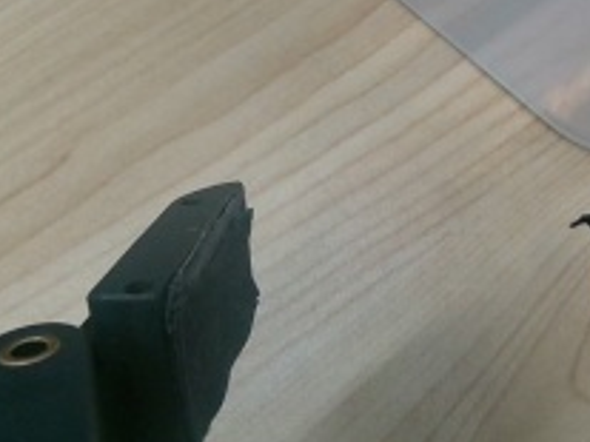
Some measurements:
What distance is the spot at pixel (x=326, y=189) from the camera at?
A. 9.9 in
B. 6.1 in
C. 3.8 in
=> B
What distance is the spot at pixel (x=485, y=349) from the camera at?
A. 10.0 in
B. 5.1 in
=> B
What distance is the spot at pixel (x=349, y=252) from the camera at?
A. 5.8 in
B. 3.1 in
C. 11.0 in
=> A
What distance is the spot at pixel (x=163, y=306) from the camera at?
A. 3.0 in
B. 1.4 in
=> A
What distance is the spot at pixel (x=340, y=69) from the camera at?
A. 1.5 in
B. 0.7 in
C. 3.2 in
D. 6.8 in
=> D
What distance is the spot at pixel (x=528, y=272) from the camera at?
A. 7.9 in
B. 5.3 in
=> B
